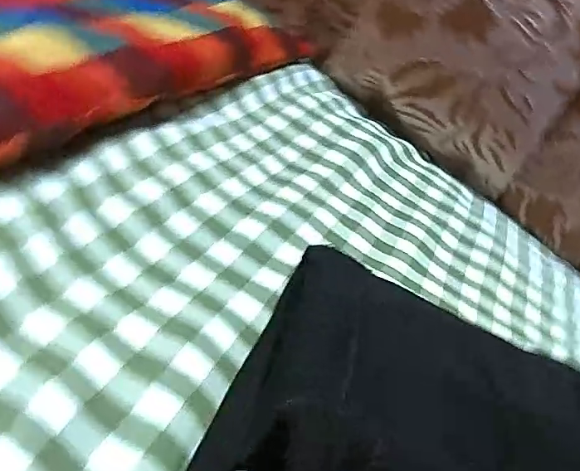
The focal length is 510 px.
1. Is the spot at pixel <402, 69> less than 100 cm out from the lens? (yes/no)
yes
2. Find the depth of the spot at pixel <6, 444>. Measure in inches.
5.5
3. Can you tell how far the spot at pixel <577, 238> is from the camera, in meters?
0.479
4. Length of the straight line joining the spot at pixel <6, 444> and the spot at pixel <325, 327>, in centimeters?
14.9
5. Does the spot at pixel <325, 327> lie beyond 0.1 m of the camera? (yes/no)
yes
